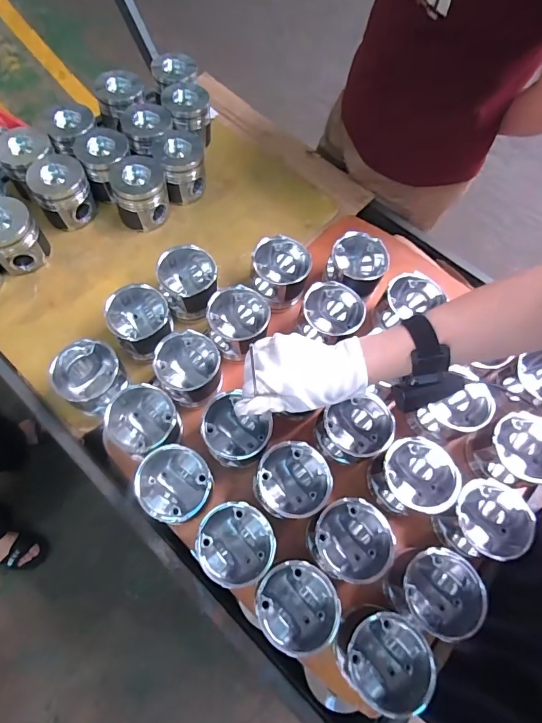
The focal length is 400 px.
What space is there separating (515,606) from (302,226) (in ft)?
2.168

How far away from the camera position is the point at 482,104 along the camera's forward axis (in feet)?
2.130

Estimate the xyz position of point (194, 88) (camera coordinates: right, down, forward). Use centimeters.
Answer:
(-15.2, -53.0, 79.7)

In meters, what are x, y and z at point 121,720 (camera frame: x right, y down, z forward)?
(-0.372, 0.888, 0.941)

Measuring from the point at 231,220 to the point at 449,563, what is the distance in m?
0.654

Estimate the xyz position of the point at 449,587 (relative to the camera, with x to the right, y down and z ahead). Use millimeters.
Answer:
(218, 280, 508)

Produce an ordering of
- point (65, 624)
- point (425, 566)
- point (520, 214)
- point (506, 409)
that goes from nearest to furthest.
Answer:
point (425, 566) < point (506, 409) < point (65, 624) < point (520, 214)

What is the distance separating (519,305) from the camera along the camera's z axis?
1.263ft

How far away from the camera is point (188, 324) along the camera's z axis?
26.70 inches

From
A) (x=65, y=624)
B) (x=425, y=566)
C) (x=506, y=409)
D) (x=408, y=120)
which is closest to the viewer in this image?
(x=425, y=566)

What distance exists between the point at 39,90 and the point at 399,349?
1.988 m

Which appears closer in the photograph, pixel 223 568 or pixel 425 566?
pixel 223 568

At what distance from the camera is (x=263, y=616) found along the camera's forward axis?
1.485 ft

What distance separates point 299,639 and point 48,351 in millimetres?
540

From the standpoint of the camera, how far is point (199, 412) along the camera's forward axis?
62.1 centimetres

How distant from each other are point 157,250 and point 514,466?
652 millimetres

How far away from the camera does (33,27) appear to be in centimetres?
173.3

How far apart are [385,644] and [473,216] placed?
1.687 meters

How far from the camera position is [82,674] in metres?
0.970

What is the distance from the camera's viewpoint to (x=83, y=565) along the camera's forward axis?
106.3cm

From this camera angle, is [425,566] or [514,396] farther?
[514,396]

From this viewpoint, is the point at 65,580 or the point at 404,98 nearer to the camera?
the point at 404,98

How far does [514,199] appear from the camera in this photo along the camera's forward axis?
1767 millimetres
